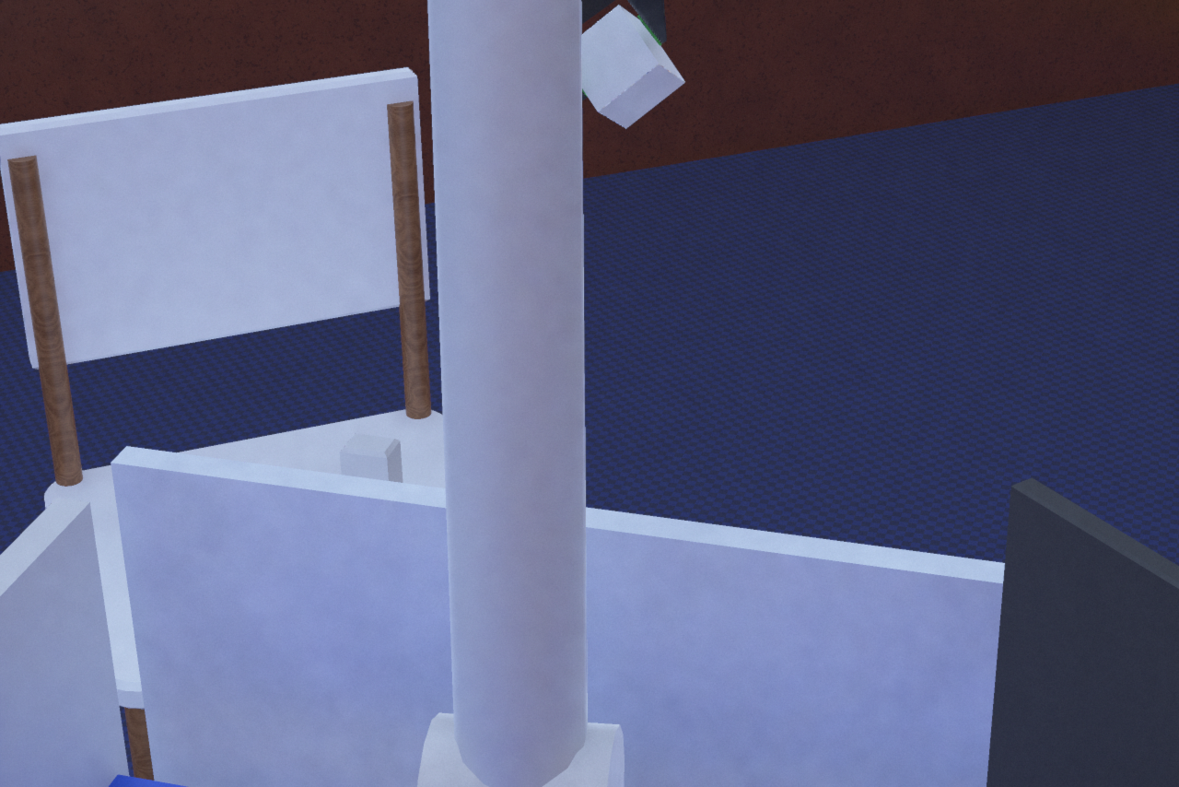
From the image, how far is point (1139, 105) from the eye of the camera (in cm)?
450.9

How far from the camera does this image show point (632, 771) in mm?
1253

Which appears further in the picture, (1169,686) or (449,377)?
(449,377)

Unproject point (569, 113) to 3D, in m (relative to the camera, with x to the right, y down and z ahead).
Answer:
(-0.008, -0.116, 0.911)

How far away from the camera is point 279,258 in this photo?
2.268 meters

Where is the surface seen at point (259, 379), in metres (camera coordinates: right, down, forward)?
(-0.525, -0.023, 3.494)

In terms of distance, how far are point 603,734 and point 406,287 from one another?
1.323 m

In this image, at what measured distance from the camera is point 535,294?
0.928 metres

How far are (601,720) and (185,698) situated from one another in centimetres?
26.3

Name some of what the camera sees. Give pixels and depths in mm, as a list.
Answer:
- block [625, 68]: 1305 mm

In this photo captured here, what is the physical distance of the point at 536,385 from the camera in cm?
94.4

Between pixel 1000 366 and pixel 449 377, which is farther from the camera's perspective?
pixel 1000 366

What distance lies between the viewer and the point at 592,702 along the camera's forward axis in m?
1.238

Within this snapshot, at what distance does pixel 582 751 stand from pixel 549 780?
21 mm

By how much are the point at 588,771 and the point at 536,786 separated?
25 millimetres

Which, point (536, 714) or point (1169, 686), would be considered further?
point (536, 714)

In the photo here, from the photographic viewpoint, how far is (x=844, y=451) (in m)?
3.254

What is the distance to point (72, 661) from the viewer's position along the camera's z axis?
1.197 meters
